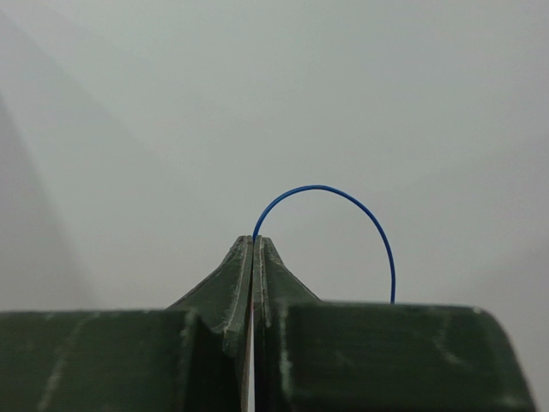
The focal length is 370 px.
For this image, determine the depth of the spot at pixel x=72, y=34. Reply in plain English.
0.468 m.
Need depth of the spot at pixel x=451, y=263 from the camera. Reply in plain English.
The spot at pixel x=451, y=263 sits about 0.441 m away.
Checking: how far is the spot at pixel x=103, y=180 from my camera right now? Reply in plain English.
Approximately 0.511 m.
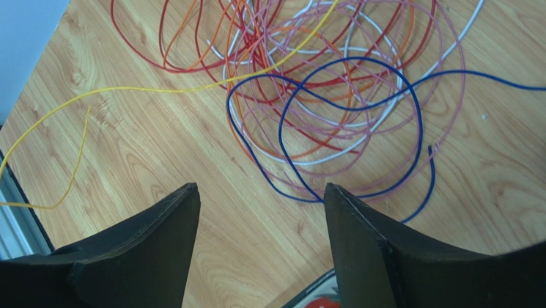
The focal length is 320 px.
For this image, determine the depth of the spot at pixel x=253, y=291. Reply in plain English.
0.257 m.
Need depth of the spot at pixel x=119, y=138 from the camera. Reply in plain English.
The spot at pixel x=119, y=138 sits about 0.310 m away.
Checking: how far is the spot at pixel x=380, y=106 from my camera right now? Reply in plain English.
Approximately 0.211 m.
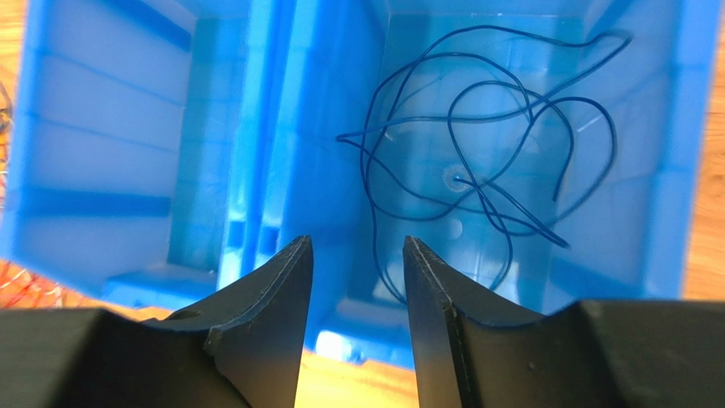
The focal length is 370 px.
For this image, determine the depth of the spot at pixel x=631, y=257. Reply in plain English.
0.129 m.
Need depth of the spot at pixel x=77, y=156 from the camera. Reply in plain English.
The spot at pixel x=77, y=156 sits about 0.221 m away.
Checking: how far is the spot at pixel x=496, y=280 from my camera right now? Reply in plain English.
Approximately 0.232 m.
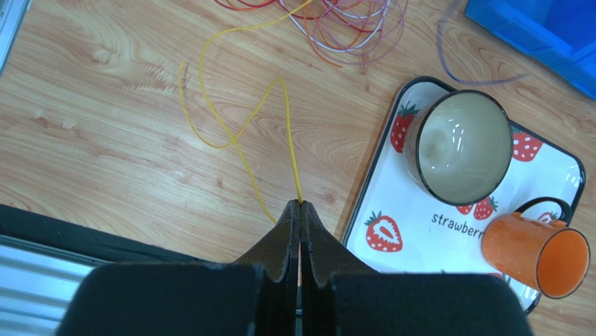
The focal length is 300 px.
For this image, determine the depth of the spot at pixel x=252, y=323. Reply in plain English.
0.033 m.
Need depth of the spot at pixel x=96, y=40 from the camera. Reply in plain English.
The spot at pixel x=96, y=40 sits about 0.289 m away.
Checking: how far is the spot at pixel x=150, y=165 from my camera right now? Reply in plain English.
Approximately 0.315 m.
